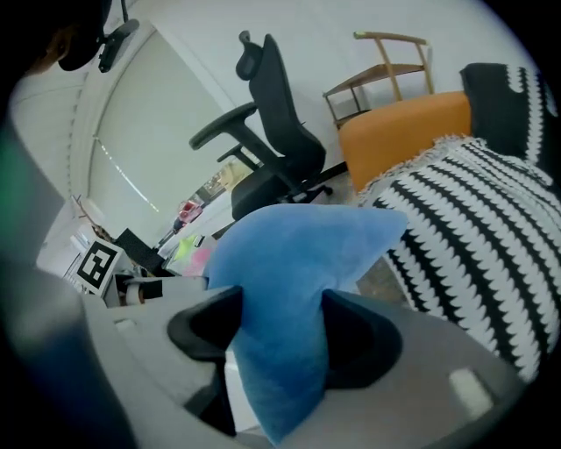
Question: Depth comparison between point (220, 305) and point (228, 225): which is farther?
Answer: Point (228, 225)

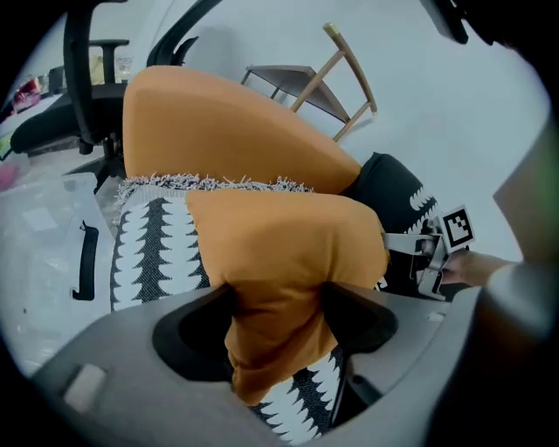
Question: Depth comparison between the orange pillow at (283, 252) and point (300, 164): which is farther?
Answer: Point (300, 164)

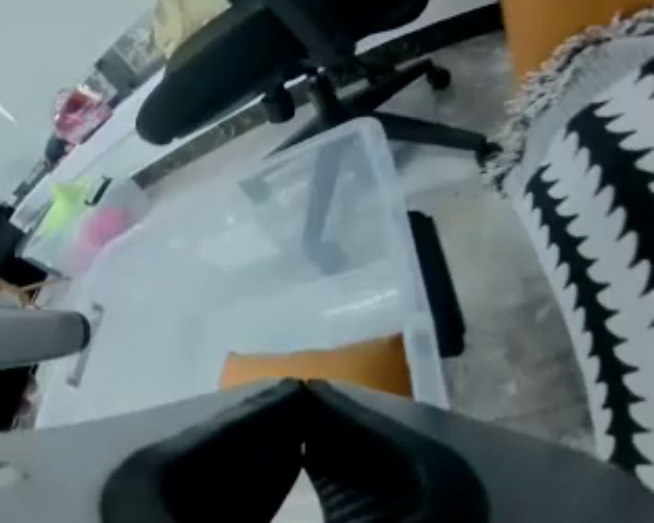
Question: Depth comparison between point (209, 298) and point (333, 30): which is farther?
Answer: Point (209, 298)

